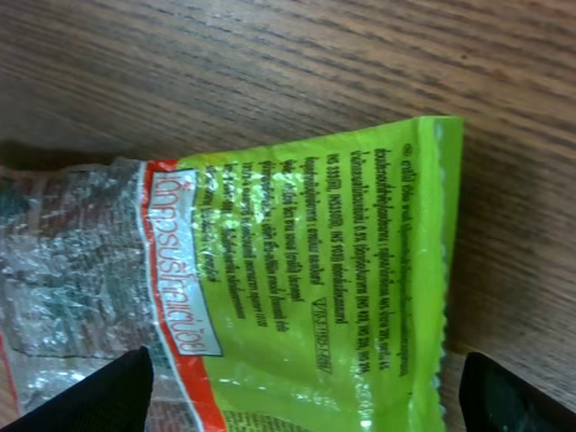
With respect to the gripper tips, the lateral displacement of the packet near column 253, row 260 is 1.1 centimeters left.
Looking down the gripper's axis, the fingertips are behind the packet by 0.6 centimeters.
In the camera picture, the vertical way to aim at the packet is up.
